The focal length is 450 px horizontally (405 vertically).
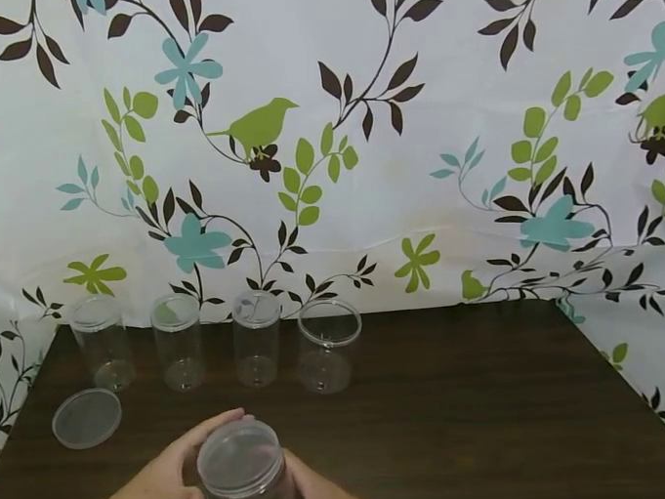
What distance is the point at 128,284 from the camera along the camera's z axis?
751 mm

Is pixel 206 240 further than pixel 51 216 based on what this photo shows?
Yes

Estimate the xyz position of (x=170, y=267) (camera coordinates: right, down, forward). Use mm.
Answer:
(-283, 37, 756)

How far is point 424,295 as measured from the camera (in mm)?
876

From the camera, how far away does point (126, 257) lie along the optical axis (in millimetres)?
719

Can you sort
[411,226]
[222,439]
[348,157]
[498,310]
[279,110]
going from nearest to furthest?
[222,439], [279,110], [348,157], [411,226], [498,310]

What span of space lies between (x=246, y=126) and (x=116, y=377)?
534 mm

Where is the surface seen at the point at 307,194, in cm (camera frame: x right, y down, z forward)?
(-3.5, -8.7, 62.9)

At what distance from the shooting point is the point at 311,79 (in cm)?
52.1

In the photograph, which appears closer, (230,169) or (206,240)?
(230,169)

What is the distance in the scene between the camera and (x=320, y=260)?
2.448 feet

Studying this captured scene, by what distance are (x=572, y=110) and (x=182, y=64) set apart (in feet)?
1.650

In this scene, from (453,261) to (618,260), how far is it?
0.879 feet

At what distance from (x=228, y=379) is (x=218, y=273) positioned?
215 millimetres

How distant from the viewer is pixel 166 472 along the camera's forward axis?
1.448 feet

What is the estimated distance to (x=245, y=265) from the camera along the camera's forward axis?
721 millimetres

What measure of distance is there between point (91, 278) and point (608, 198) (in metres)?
0.822

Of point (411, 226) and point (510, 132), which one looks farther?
point (411, 226)

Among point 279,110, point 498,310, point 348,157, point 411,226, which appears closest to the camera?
point 279,110

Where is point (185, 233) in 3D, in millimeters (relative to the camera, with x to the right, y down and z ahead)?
(-220, -26, 646)

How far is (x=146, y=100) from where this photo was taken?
488mm

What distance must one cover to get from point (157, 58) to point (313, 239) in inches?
14.58

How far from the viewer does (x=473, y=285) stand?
92.6cm
